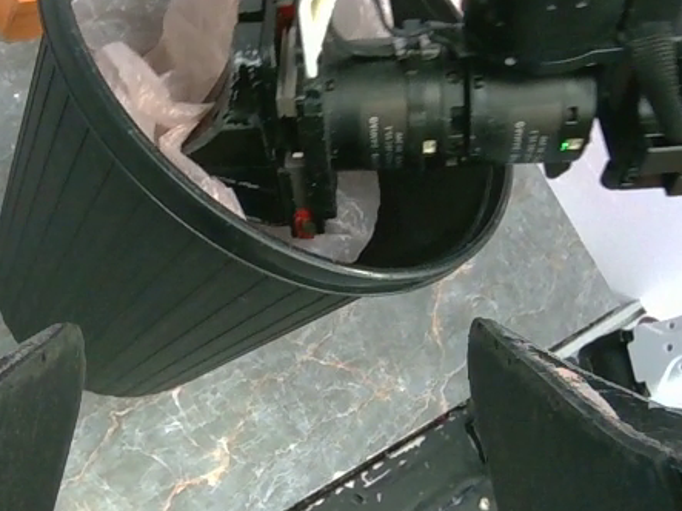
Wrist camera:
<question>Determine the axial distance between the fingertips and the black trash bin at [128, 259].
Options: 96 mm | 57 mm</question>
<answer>96 mm</answer>
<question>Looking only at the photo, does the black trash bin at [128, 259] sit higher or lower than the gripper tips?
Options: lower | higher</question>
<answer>higher</answer>
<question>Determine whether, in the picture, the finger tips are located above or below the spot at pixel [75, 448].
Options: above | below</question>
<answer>above</answer>
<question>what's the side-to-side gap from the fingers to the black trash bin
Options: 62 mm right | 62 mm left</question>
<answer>62 mm left</answer>
